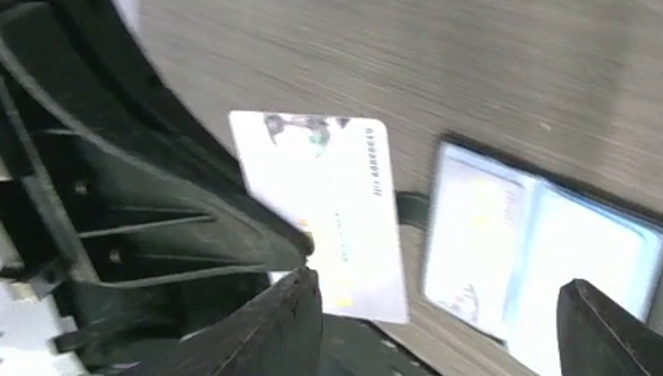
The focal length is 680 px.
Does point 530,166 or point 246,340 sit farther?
point 530,166

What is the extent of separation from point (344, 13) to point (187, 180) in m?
0.233

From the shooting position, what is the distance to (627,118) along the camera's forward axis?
284mm

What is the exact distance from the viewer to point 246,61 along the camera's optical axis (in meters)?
0.551

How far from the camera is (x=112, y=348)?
1.644 ft

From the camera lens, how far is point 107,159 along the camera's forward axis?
0.251 m

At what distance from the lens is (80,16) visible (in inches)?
9.66

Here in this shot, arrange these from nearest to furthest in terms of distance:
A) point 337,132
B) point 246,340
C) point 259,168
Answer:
point 246,340, point 337,132, point 259,168

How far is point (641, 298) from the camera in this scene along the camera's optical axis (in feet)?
0.923

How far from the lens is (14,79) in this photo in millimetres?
231

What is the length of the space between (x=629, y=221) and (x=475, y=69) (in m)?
0.119

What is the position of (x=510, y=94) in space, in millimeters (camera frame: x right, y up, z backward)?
(91, 48, -337)

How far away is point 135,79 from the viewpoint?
254mm

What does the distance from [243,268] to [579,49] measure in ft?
0.583

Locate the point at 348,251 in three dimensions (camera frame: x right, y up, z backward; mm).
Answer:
(7, -23, -245)

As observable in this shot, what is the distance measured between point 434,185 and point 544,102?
0.307ft

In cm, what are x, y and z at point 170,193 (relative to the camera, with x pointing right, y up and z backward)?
(-5.5, -0.2, -25.0)

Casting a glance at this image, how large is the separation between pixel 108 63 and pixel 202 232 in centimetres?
6.6

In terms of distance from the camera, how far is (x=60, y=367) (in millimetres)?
491

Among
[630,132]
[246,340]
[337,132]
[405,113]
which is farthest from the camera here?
[405,113]

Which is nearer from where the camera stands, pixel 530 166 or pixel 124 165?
pixel 124 165

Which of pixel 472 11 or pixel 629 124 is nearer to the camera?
pixel 629 124

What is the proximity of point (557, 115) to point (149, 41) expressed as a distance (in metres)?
0.484
